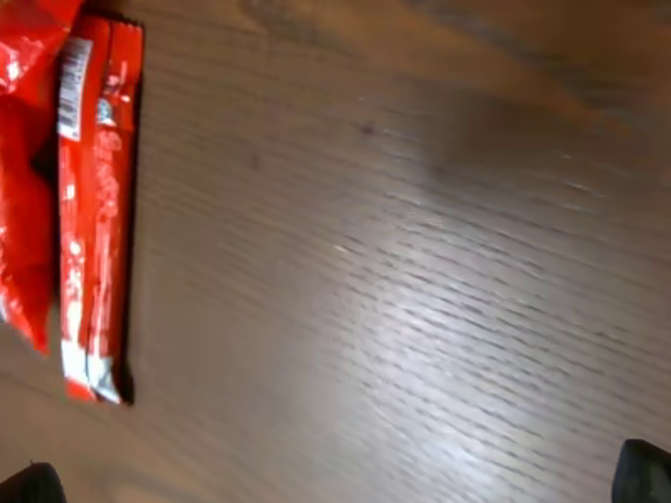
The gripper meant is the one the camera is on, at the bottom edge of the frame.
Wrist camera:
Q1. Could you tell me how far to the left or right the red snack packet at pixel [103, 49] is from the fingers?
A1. 7.2cm to the left.

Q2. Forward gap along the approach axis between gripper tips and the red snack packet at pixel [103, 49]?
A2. 12.0cm.

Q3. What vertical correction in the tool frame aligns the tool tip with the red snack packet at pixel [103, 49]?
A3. 7.2cm up.

